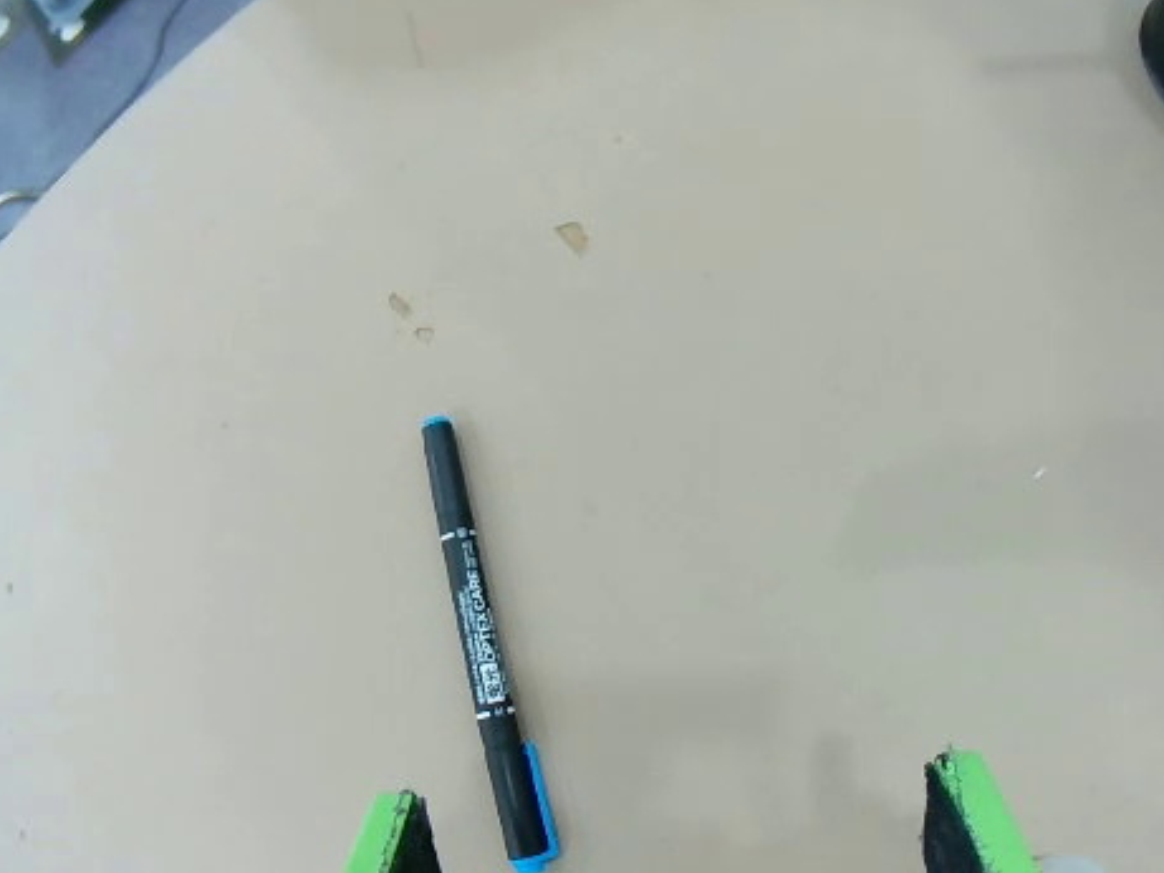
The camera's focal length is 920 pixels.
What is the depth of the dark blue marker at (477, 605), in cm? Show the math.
Actual size ≈ 13.2 cm
Opposite edges: (434, 417), (538, 872)
Size in the image = √((538 − 434)² + (872 − 417)²) = 467 px
Distance = focal length × actual size ÷ size in the image = 920 × 13.2 ÷ 467 = 26.0 cm
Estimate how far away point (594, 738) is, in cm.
25.0
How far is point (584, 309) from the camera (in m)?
0.263
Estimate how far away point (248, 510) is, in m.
0.275
